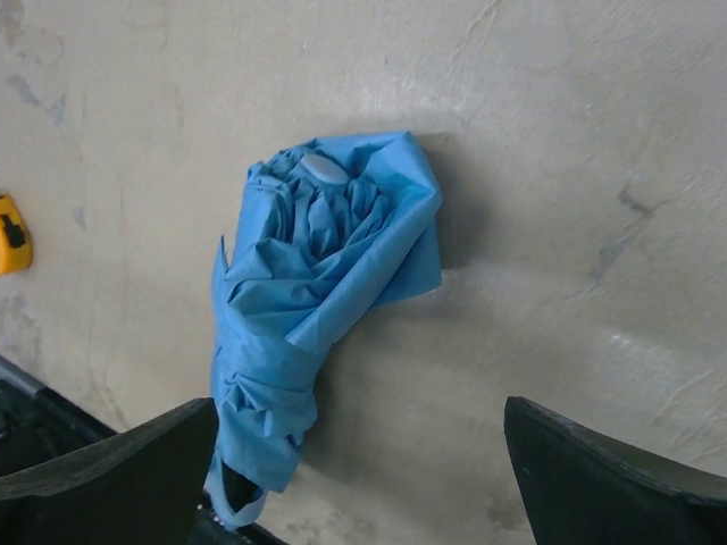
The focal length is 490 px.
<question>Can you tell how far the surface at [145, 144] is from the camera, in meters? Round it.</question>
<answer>0.29 m</answer>
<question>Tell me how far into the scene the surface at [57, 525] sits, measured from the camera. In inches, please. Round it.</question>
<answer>3 in</answer>
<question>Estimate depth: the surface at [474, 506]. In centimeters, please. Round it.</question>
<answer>23 cm</answer>
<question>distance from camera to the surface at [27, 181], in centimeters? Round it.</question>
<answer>37 cm</answer>
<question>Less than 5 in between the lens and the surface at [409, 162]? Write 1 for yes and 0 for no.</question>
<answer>0</answer>
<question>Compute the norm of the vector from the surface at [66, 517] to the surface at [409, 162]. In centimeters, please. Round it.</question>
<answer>14 cm</answer>
